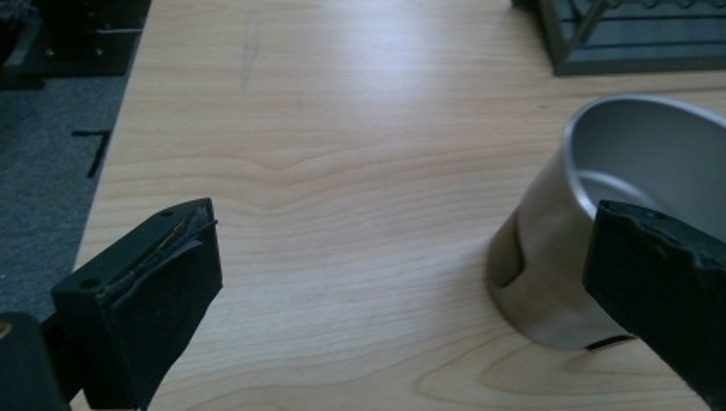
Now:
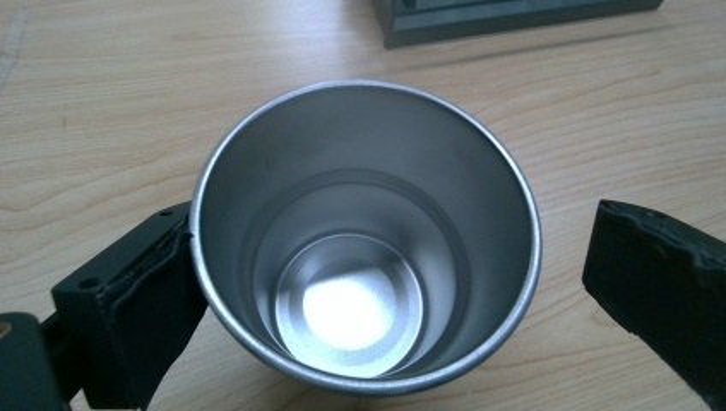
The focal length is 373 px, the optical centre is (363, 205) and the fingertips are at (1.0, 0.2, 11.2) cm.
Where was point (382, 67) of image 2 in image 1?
[552, 91]
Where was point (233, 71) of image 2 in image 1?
[429, 79]
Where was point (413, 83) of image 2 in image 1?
[582, 108]
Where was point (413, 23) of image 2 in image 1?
[584, 56]
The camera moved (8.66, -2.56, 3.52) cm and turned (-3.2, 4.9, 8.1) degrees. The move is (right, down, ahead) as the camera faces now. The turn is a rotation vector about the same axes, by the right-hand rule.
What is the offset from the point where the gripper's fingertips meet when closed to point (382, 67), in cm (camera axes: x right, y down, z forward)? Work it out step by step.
In image 1: (552, 91)
Lens distortion: small
Without the rotation = (552, 91) rotated by (3.2, -4.9, -8.1) degrees = (498, 49)
Disparity in x = 498 - 382 = 116 px
Pixels from centre = 498 - 363 = 135 px
Depth = (focal length * move right - pixels from centre * move ahead) / disparity = (373 * 8.66 - 135 * 3.52) / 116 = (3230.18 - 475.2) / 116 = 2754.98 / 116 = 23.7 cm
Right of the camera = (x - centre x) * depth / focal length = (382 - 363) * 23.7 / 373 = 1.2 cm
Down from the camera = (y - centre y) * depth / focal length = (67 - 205) * 23.7 / 373 = -8.8 cm
From the fingertips = (right, down, depth) - fingertips = (1.2, -8.8, 23.7) - (1.0, 0.2, 11.2) = (0.2, -9.0, 12.5) cm
Between the fingers? no
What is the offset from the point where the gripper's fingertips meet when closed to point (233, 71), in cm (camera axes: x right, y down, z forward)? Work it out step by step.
In image 1: (429, 79)
Lens distortion: small
Without the rotation = (429, 79) rotated by (3.2, -4.9, -8.1) degrees = (378, 51)
Disparity in x = 378 - 233 = 145 px
Pixels from centre = 378 - 363 = 15 px
Depth = (focal length * move right - pixels from centre * move ahead) / disparity = (373 * 8.66 - 15 * 3.52) / 145 = (3230.18 - 52.8) / 145 = 3177.38 / 145 = 21.9 cm
Right of the camera = (x - centre x) * depth / focal length = (233 - 363) * 21.9 / 373 = -7.6 cm
Down from the camera = (y - centre y) * depth / focal length = (71 - 205) * 21.9 / 373 = -7.9 cm
From the fingertips = (right, down, depth) - fingertips = (-7.6, -7.9, 21.9) - (1.0, 0.2, 11.2) = (-8.6, -8.1, 10.7) cm
Between the fingers? no
